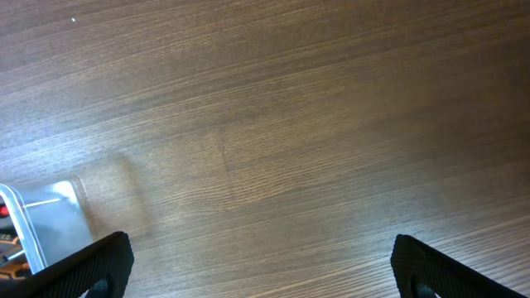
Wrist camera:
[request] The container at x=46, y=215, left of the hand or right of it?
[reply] left
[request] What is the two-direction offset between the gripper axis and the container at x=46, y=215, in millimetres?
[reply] left by 277 millimeters; down by 149 millimeters
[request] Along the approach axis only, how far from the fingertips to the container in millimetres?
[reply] 199 millimeters
